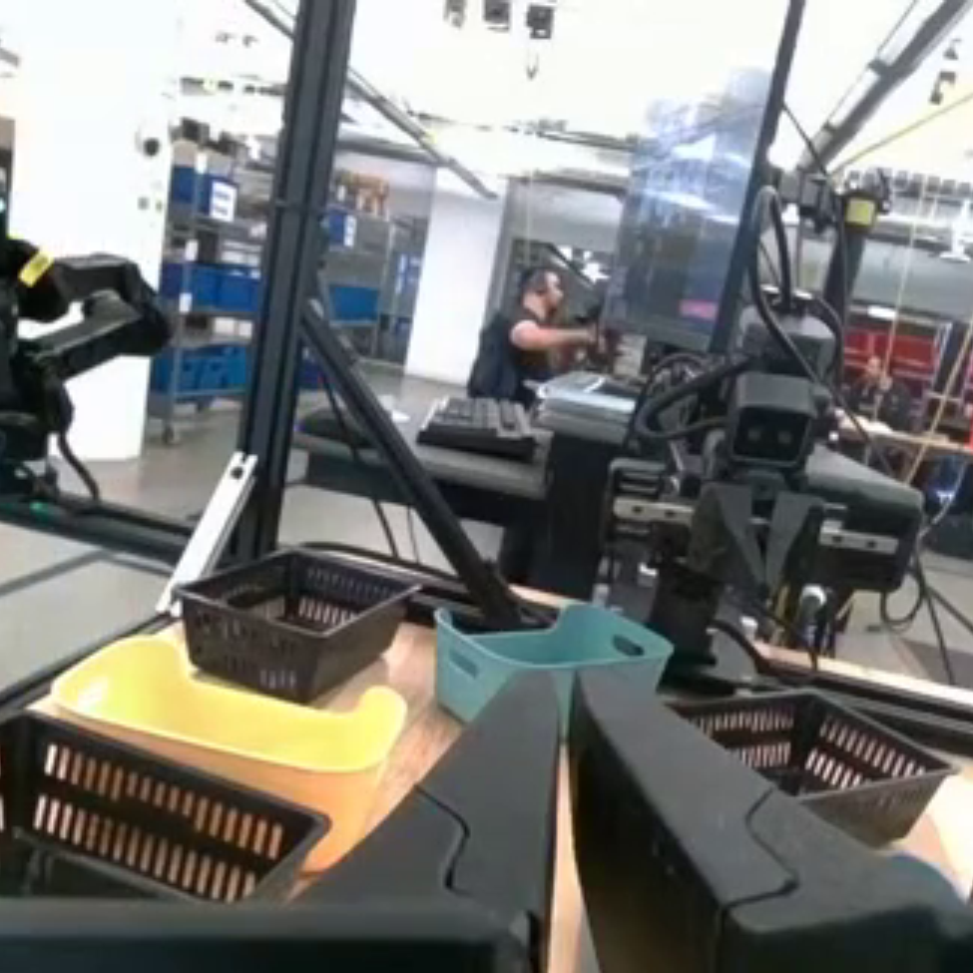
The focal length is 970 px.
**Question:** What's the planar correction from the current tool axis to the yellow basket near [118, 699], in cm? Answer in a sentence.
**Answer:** The alignment correction needed for the yellow basket near [118, 699] in the tool frame is 19.8cm left and 19.7cm down.

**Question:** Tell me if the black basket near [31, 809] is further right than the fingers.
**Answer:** no

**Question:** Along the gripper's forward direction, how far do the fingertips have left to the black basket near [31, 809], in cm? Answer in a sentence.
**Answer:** The fingertips would come level with the black basket near [31, 809] after a forward move of 26.2cm.

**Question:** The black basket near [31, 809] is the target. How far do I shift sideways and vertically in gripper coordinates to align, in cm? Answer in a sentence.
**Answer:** The in-plane displacement from the gripper axis to the black basket near [31, 809] amounts to 20.7cm left and 20.4cm down.

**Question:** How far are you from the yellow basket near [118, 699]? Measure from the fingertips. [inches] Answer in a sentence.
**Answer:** The distance from the fingertips to the yellow basket near [118, 699] is 17.6in.

